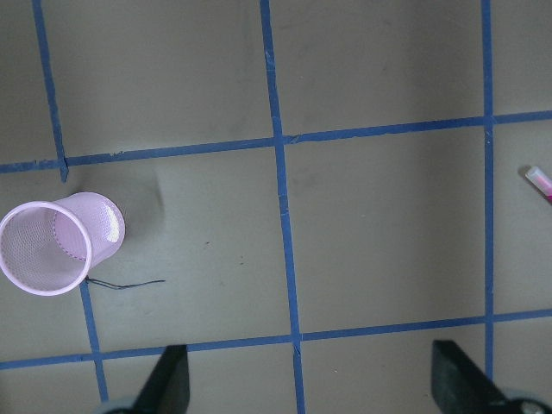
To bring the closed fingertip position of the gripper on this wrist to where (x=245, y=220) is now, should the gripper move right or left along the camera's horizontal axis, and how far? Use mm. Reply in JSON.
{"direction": "left", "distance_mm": 50}

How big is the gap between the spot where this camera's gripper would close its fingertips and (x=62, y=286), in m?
0.308

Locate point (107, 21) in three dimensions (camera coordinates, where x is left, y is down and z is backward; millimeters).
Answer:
(184, -200, -432)

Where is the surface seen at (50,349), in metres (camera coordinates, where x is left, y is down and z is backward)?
(0.281, 0.177, -0.494)

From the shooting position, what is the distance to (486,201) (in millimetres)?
470

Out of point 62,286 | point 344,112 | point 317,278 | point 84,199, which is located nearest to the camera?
point 62,286

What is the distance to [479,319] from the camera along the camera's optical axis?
49.4 centimetres

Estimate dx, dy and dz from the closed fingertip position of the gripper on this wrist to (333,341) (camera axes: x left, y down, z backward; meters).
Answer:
(-0.057, 0.108, -0.336)

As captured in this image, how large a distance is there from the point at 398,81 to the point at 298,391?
392 mm

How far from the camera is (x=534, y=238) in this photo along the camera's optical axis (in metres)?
0.477

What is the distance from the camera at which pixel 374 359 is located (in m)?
0.501

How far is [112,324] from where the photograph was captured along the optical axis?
19.27 inches

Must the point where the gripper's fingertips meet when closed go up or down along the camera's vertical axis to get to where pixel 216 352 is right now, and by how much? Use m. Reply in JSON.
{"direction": "down", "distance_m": 0.122}

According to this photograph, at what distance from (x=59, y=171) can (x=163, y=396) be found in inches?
16.40

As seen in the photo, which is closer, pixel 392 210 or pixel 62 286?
pixel 62 286

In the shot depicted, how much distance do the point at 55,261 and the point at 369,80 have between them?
0.395 m

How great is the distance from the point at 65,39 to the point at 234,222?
10.70 inches

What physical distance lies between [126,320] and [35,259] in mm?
132

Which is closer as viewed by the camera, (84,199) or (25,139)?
(84,199)

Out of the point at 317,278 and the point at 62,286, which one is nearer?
the point at 62,286

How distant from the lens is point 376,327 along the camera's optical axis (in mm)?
494

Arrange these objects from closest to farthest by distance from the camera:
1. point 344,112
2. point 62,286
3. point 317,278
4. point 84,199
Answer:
point 62,286, point 84,199, point 344,112, point 317,278

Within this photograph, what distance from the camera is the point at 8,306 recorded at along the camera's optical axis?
484mm

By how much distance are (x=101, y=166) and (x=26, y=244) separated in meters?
0.114

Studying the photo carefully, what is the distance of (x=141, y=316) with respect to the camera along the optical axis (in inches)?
19.23

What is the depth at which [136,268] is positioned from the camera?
18.81 inches

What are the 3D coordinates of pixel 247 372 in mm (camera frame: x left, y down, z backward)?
(37, 207, -502)
